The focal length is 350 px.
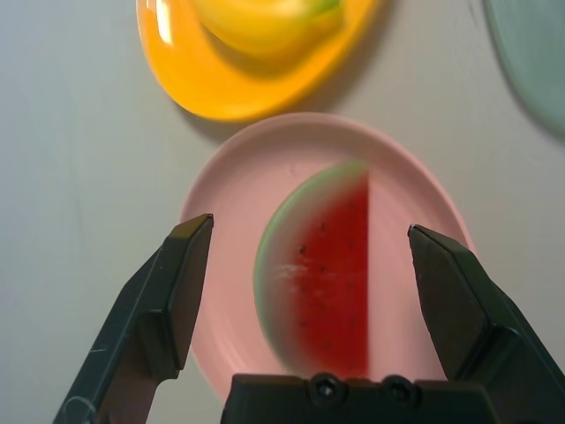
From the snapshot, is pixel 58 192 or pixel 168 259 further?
pixel 58 192

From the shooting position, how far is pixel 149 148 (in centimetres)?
28.2

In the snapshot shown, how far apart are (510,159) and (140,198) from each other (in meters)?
0.259

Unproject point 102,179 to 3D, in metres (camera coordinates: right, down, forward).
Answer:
(-0.167, -0.032, 0.323)

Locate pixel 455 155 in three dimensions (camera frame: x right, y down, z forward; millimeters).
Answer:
(83, -28, 166)

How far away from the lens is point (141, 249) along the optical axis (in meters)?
0.293

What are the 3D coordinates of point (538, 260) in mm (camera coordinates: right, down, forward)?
(110, 20, 148)

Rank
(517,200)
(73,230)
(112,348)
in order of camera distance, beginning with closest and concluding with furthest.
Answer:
1. (112,348)
2. (517,200)
3. (73,230)

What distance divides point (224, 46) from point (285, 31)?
5.9cm

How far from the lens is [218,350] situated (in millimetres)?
250

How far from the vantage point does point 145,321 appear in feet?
0.247

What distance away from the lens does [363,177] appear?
0.192 metres

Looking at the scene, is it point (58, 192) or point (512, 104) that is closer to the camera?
point (512, 104)

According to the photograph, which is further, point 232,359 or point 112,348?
point 232,359

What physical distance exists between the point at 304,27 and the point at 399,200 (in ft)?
0.362

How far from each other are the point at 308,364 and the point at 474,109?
157mm

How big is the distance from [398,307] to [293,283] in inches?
2.31

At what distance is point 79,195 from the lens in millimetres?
347

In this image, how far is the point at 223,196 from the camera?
0.244 meters

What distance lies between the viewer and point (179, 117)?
0.852 ft

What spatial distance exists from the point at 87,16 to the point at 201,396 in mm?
349

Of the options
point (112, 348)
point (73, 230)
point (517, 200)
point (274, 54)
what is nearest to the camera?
point (112, 348)

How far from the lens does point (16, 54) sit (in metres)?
0.408
